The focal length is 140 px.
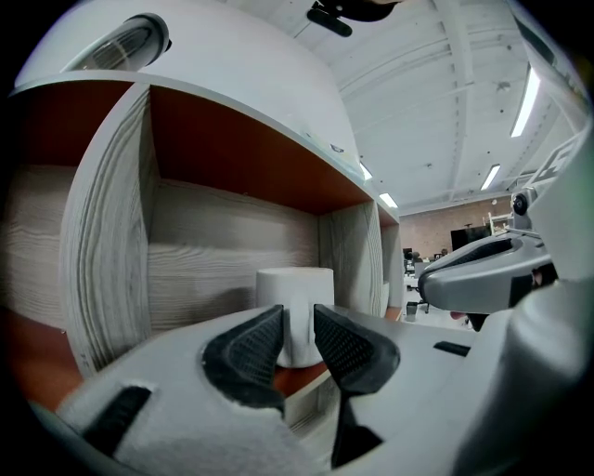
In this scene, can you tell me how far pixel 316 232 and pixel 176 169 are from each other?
272mm

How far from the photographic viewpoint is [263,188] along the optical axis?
19.1 centimetres

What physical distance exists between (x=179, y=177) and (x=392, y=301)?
596 millimetres

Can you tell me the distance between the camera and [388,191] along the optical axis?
10.602 feet

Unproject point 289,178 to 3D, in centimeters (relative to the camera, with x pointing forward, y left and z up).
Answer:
(17.2, 1.1, 7.5)

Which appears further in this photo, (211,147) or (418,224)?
(418,224)

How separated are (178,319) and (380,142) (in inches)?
107.93

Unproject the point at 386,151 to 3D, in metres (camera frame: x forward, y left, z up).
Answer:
(1.939, -1.525, 1.478)

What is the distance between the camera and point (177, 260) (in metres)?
0.137

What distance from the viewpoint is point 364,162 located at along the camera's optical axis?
2.306m

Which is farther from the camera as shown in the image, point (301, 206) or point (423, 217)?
point (423, 217)

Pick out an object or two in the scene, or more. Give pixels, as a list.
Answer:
- cup [295, 284]

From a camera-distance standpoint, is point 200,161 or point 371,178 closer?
point 200,161

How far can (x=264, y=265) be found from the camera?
218 mm

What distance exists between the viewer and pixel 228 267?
0.180 metres

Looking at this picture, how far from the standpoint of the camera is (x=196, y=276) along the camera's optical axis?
0.149m

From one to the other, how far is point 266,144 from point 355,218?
202 mm

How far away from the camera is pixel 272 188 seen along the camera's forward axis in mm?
194
